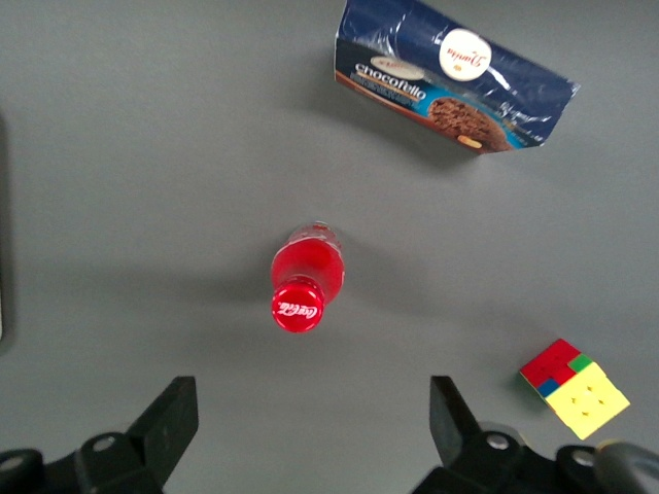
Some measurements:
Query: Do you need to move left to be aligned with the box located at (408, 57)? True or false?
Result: false
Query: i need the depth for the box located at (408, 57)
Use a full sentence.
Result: The camera is separated from the box located at (408, 57) by 9.8 inches.
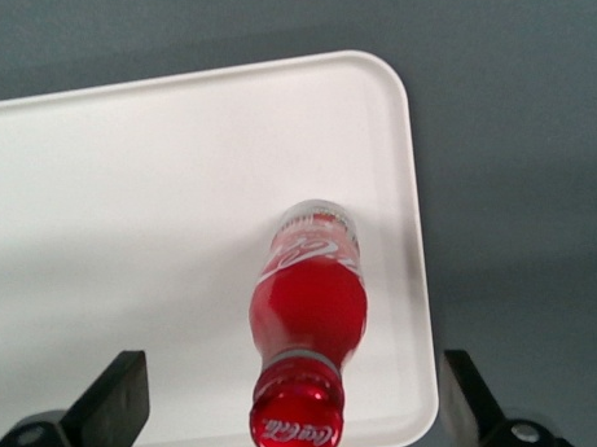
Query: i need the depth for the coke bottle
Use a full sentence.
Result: The camera is separated from the coke bottle by 7.6 inches.
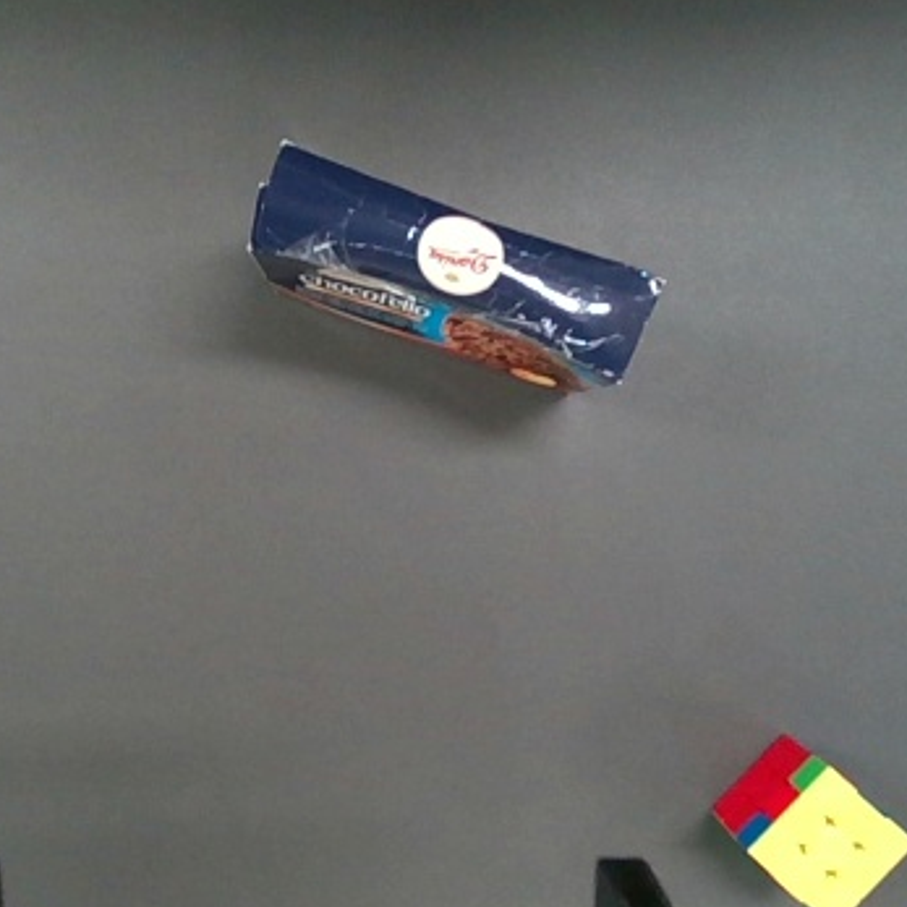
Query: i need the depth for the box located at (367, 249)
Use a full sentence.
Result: The camera is separated from the box located at (367, 249) by 14.9 inches.
